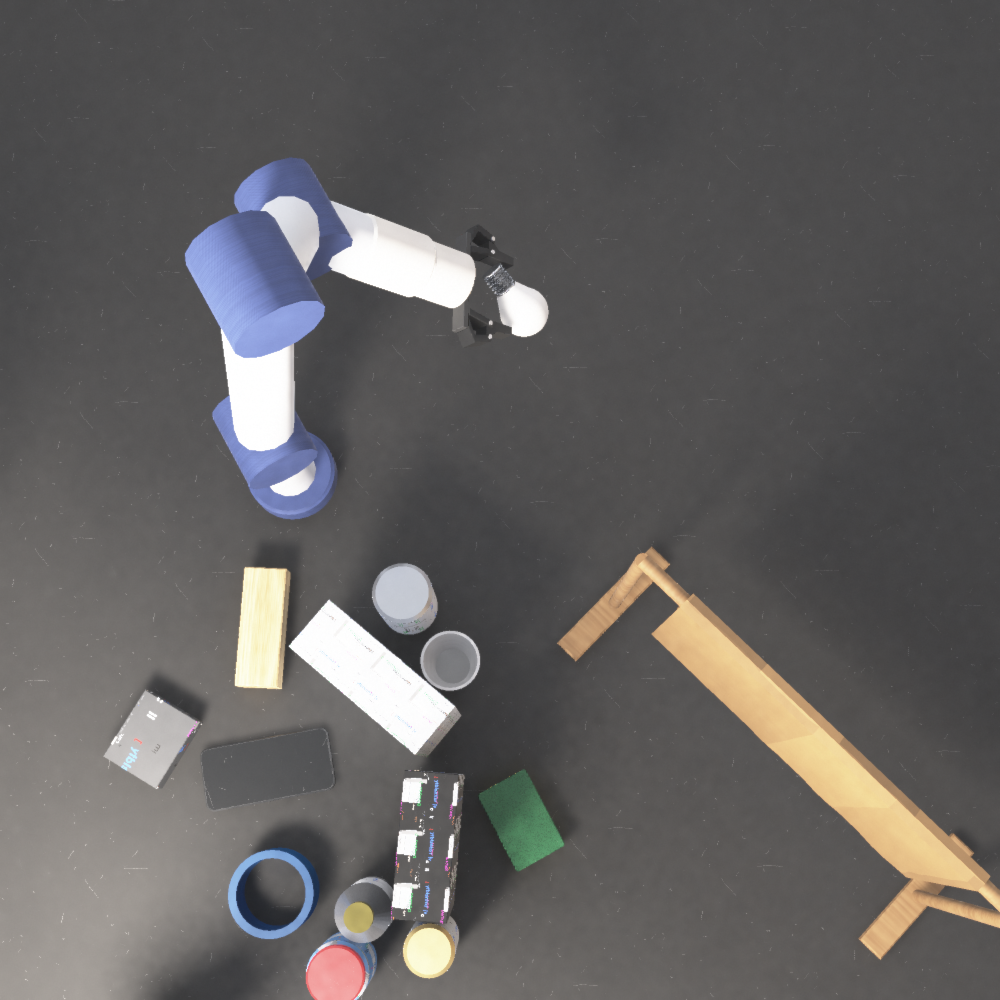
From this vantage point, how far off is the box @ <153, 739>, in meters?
1.44 meters
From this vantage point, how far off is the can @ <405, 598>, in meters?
1.38 meters
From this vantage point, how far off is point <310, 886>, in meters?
1.39 meters
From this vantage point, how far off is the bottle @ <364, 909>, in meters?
1.29 meters
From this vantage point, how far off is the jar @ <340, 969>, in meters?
1.30 meters
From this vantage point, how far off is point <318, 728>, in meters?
1.46 meters
